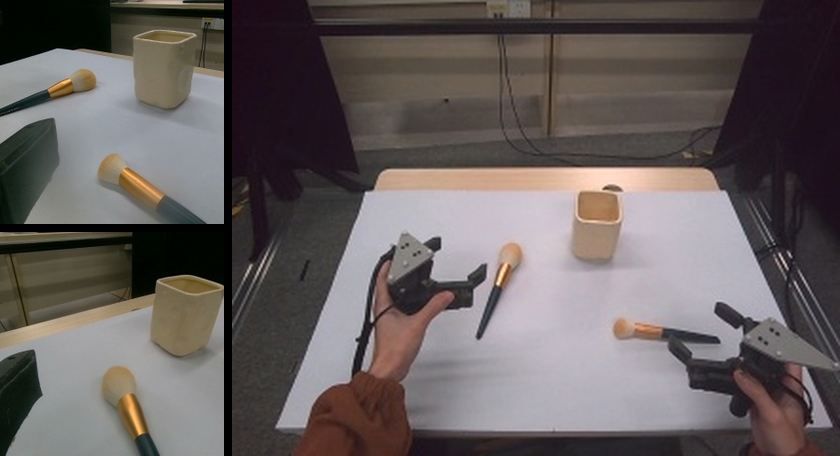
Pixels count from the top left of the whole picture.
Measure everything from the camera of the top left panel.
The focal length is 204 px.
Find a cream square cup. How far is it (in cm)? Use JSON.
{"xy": [164, 68], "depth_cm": 29.1}
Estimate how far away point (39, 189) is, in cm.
7.3
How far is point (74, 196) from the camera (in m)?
0.199
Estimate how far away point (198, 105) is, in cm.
34.1
